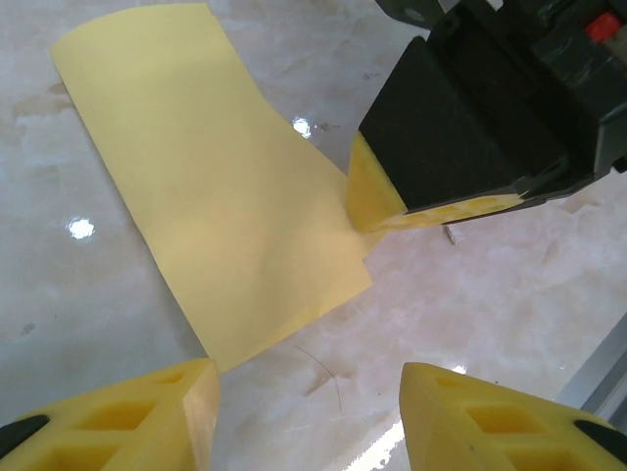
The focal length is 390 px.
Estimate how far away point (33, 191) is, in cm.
17.6
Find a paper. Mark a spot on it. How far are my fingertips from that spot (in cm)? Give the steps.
Where the fingertips would meet: at (310, 379), depth ≈ 9.4 cm
Paper: at (233, 200), depth ≈ 19.9 cm
Forward = object depth - fingertip depth = 19.9 - 9.4 = 10.5 cm
Right of the fingertips ≈ -3.9 cm
Down from the fingertips ≈ -5.4 cm
Distance = √(forward² + right² + down²) = √(10.5² + (-3.9)² + (-5.4)²) = 12.4 cm
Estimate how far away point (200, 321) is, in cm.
17.6
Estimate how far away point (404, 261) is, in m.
0.21
